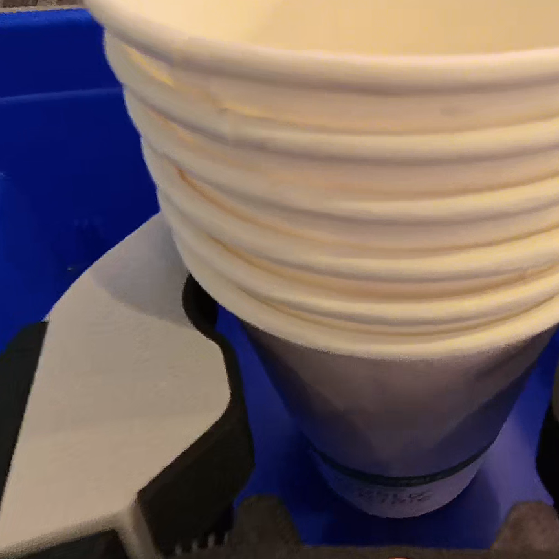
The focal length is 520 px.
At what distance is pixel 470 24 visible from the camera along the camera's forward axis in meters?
0.108

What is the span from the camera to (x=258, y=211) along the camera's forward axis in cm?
6.9

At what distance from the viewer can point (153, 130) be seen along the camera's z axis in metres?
0.071

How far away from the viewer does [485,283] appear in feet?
0.227

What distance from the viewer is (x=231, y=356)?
0.280ft

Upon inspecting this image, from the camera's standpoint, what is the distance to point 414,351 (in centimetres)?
7.6

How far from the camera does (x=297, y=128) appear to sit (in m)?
0.056
